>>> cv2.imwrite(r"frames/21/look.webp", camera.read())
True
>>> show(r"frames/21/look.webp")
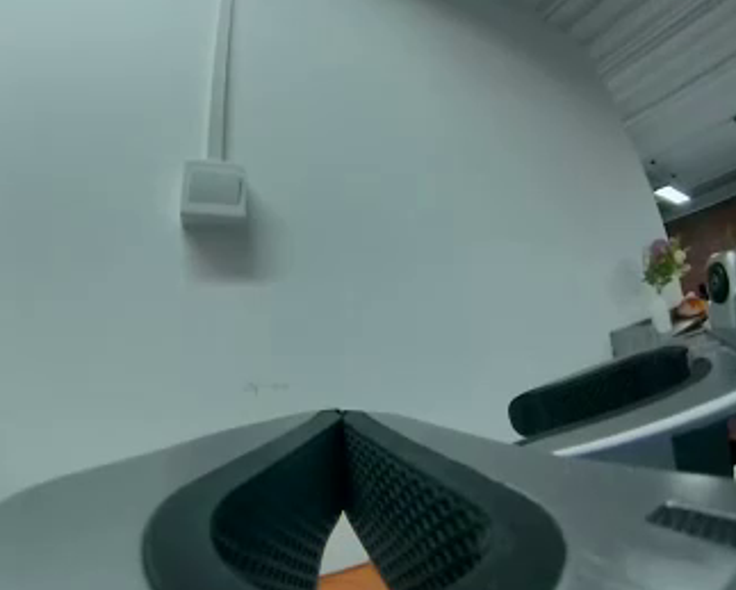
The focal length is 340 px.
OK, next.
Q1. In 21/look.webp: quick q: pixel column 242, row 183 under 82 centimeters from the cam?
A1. Yes

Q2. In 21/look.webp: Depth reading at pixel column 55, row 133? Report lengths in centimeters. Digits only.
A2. 35.5

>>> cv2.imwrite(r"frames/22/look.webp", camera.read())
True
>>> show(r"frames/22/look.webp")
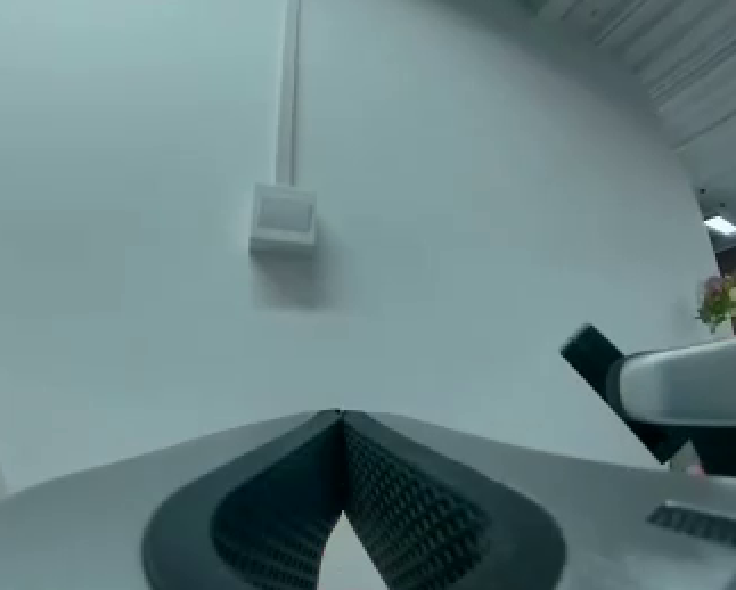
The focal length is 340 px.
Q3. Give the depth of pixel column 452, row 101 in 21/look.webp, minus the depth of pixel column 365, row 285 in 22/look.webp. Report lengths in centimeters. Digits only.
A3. 26.6

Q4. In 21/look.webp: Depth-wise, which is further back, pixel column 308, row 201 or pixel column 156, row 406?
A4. pixel column 308, row 201

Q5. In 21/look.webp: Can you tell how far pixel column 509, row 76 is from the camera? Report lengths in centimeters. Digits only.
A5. 98.3

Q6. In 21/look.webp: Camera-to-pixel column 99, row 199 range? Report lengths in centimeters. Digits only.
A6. 38.1

